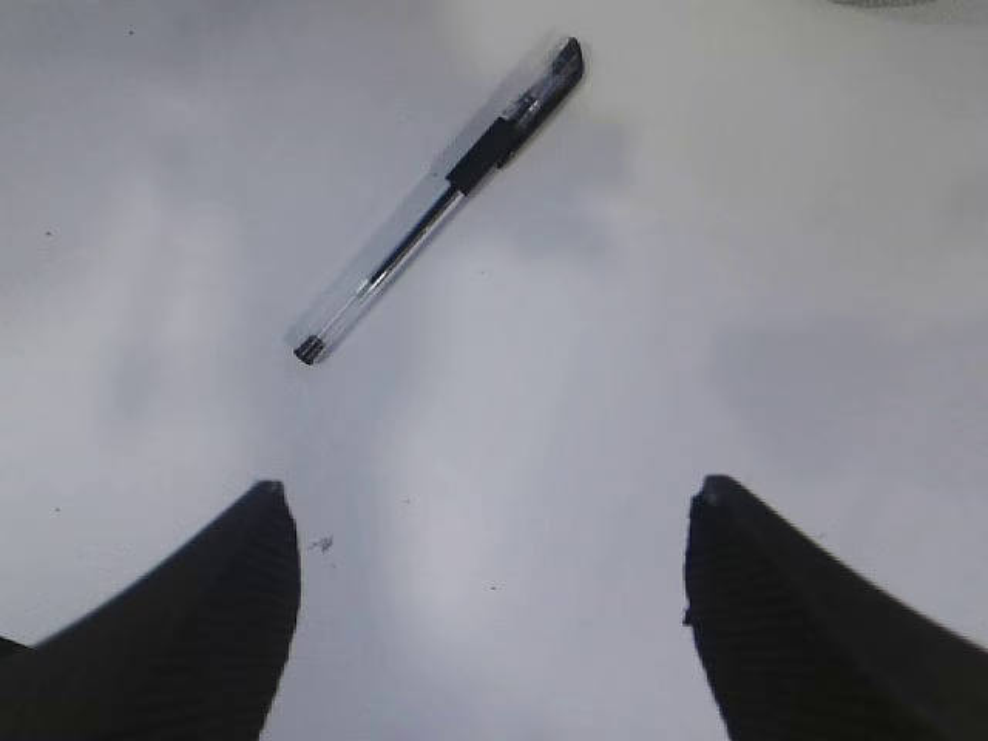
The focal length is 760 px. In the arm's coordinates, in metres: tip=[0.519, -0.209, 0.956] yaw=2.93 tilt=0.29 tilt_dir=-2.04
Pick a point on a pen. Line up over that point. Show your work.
Pen: pixel (533, 107)
Going straight down, the gripper lands at: (447, 345)
Offset right in the image: about 0.031 m
Offset up in the image: about 0.085 m
Image right, in the arm's axes = (cos(yaw), sin(yaw)) = (cos(2.93), sin(2.93)) = (-0.978, 0.210)
Image up, in the arm's axes = (-sin(yaw), cos(yaw)) = (-0.210, -0.978)
Move = offset right * image right + offset up * image up = 0.031 * (-0.978, 0.210) + 0.085 * (-0.210, -0.978) = (-0.048, -0.077) m
Goal = tip + move = (0.519, -0.209) + (-0.048, -0.077) = (0.471, -0.286) m
Length of the move = sqrt((-0.048)^2 + (-0.077)^2) = 0.091 m
Lined up to begin with (within 0.02 m)? 0.091 >= 0.02, so no
